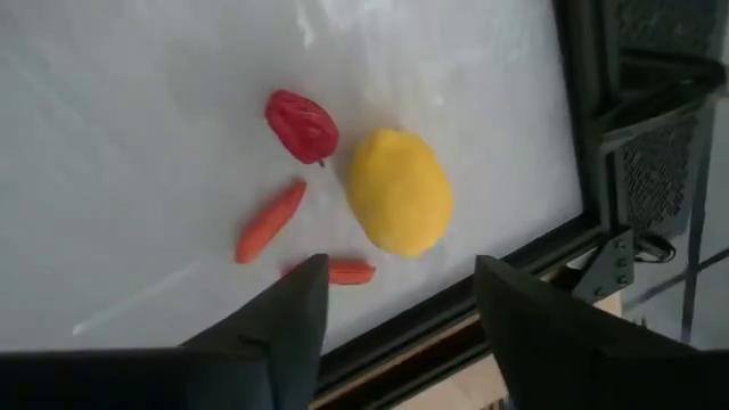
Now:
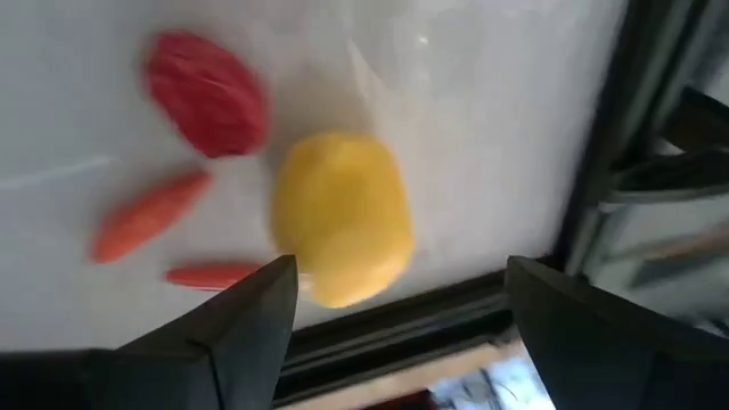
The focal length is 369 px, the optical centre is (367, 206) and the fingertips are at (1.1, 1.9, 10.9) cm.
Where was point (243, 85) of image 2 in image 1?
[322, 111]
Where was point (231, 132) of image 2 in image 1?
[319, 141]
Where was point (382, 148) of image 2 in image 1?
[414, 135]
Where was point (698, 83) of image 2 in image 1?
[630, 44]
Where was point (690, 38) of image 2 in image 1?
[604, 16]
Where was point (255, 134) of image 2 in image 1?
[334, 139]
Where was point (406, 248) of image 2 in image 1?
[447, 207]
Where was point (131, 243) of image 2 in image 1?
[261, 244]
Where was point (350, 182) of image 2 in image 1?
[398, 154]
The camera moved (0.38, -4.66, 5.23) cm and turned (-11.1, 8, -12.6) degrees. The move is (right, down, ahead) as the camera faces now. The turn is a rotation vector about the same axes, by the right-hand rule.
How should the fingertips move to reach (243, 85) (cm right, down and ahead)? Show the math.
Same point in image 1: (322, 111)
Lens distortion: small
With the camera's turn undone = (322, 111) rotated by (11.1, -8, 12.6) degrees = (296, 12)
Disparity in y = 12 − 85 = -73 px
Pixels from centre = 12 − 206 = -194 px
Depth = (focal length × move down − pixels from centre × move ahead) / disparity = (369 × (-4.66) − (-194) × 5.23) / (-73) = (-1719.54 − (-1014.62)) / (-73) = -704.92 / (-73) = 9.7 cm
Right of the camera = (x − centre x) × depth / focal length = (243 − 367) × 9.7 / 369 = -3.3 cm
Down from the camera = (y − centre y) × depth / focal length = (85 − 206) × 9.7 / 369 = -3.2 cm
From the fingertips = (right, down, depth) − fingertips = (-3.3, -3.2, 9.7) − (1.1, 1.9, 10.9) = (-4.4, -5.1, -1.2) cm
Between the fingers? no
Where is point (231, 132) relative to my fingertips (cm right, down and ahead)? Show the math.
Same point in image 1: (319, 141)
Lens distortion: small
With the camera's turn undone = (319, 141) rotated by (11.1, -8, 12.6) degrees = (286, 45)
Disparity in y = 45 − 132 = -87 px
Pixels from centre = 45 − 206 = -161 px
Depth = (focal length × move down − pixels from centre × move ahead) / disparity = (369 × (-4.66) − (-161) × 5.23) / (-87) = (-1719.54 − (-842.03)) / (-87) = -877.51 / (-87) = 10.1 cm
Right of the camera = (x − centre x) × depth / focal length = (231 − 367) × 10.1 / 369 = -3.7 cm
Down from the camera = (y − centre y) × depth / focal length = (132 − 206) × 10.1 / 369 = -2.0 cm
From the fingertips = (right, down, depth) − fingertips = (-3.7, -2.0, 10.1) − (1.1, 1.9, 10.9) = (-4.8, -3.9, -0.8) cm
Between the fingers? no
